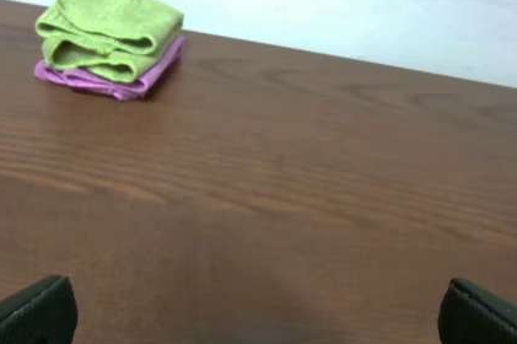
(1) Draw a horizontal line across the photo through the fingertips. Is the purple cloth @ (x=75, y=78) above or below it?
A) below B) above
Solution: B
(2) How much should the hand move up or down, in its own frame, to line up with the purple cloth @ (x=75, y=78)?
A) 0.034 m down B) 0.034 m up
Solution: A
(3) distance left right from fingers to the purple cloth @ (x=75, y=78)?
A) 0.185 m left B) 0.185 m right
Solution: A
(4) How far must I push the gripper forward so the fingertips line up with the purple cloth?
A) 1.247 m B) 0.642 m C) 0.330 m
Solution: C
